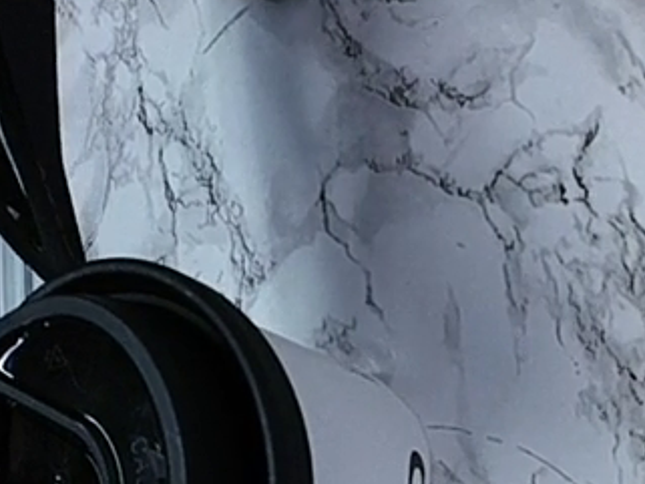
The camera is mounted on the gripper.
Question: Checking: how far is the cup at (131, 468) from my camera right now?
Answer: About 11.1 cm.

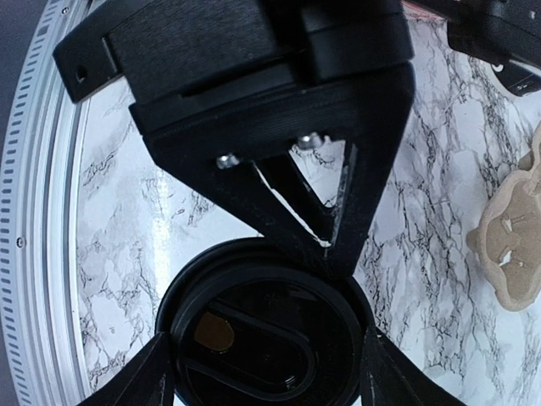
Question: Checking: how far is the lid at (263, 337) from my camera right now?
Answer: About 10.1 cm.

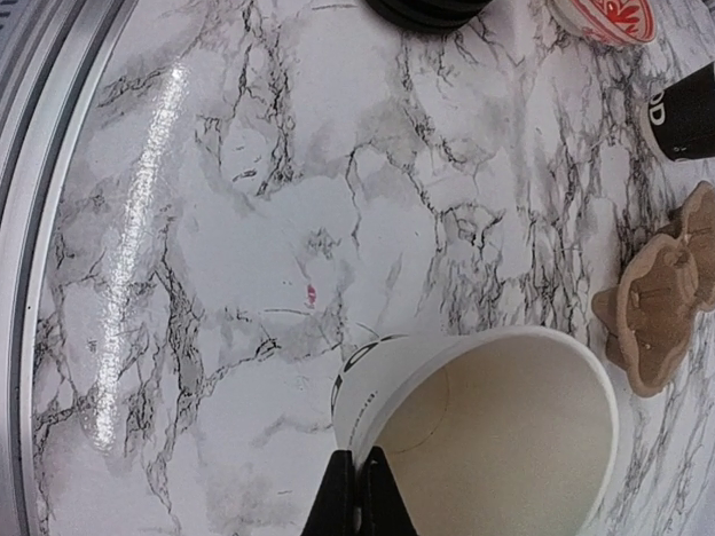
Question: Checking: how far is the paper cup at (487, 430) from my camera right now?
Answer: About 14.9 cm.

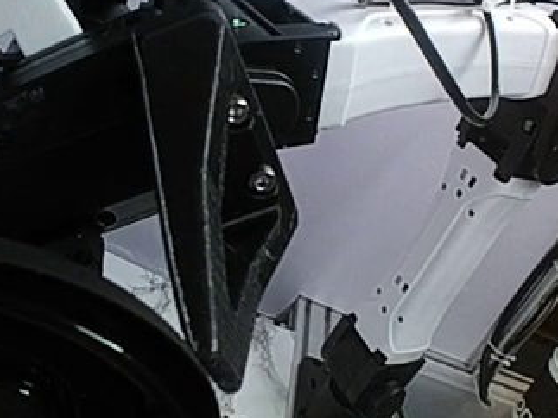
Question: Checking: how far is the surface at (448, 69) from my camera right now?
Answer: About 29.0 cm.

